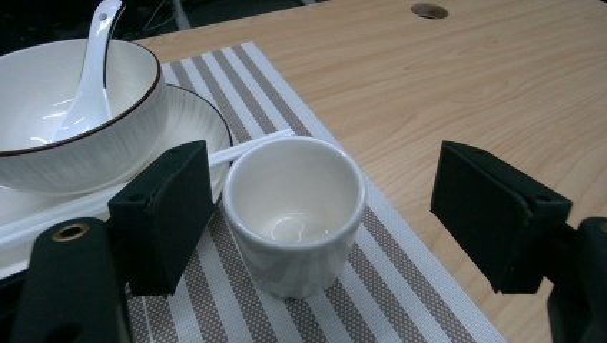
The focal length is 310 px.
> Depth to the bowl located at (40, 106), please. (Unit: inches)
about 8.2 in
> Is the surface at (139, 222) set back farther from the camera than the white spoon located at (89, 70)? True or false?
false
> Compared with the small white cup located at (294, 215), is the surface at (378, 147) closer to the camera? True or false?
false
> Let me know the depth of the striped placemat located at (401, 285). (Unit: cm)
about 18.0 cm
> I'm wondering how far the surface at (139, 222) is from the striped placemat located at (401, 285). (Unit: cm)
about 15.5 cm
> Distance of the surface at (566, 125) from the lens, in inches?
about 10.8 in
